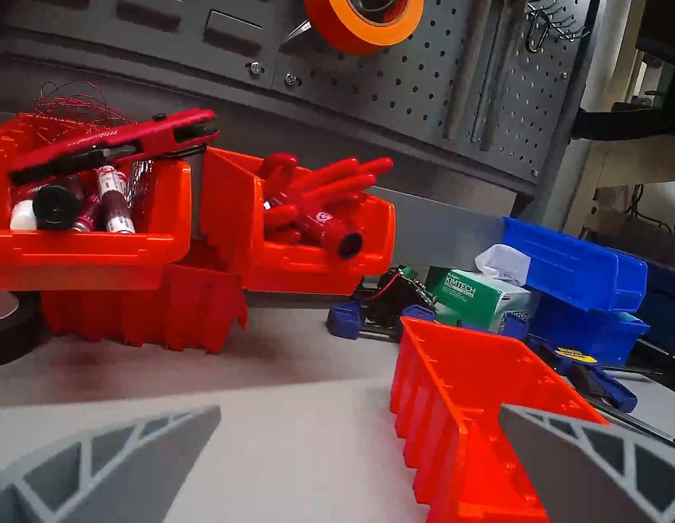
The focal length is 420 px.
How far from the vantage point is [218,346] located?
341 millimetres

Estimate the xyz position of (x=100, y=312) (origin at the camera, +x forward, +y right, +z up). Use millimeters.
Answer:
(309, -179, -37)

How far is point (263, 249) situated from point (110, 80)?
0.225m

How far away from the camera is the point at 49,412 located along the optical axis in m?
0.226

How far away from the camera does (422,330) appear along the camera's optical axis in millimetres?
316

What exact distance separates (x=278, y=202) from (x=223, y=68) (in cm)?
16.5

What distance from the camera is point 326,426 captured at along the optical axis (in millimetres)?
280

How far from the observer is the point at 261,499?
0.205 m

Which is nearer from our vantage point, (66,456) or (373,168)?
(66,456)

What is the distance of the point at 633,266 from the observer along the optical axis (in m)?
0.502

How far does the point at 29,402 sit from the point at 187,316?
12.5 cm

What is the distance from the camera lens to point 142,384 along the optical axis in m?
0.278

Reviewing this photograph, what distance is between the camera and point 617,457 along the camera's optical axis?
0.070 m

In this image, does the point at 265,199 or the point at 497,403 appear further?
the point at 497,403

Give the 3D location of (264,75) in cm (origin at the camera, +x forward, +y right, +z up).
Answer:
(39.4, -6.8, 17.4)

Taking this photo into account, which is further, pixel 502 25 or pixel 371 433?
pixel 502 25

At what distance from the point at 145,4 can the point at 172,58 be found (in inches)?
1.87

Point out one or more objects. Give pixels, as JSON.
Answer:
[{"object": "small orange-red ribbed plastic bin", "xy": [458, 406]}]
